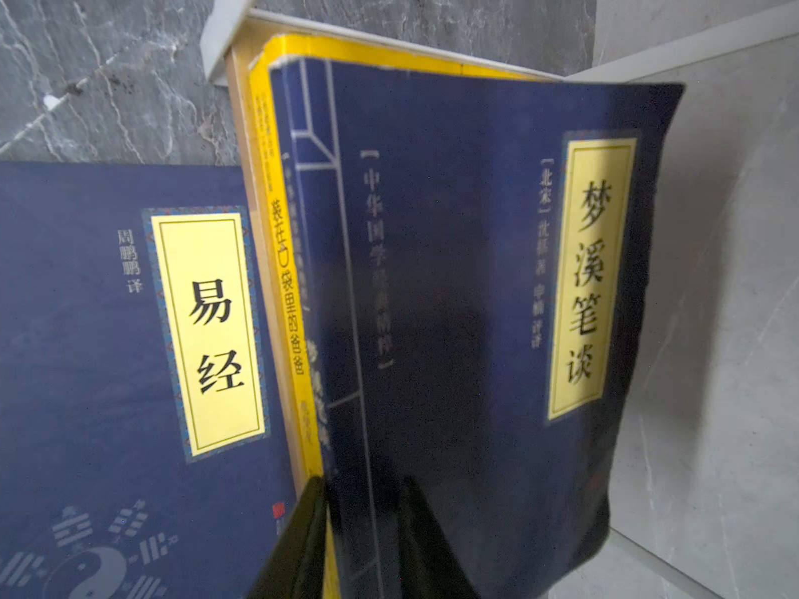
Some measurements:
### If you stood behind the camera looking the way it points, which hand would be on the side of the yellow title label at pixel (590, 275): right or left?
right

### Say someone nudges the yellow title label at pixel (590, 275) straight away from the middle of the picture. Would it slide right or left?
right

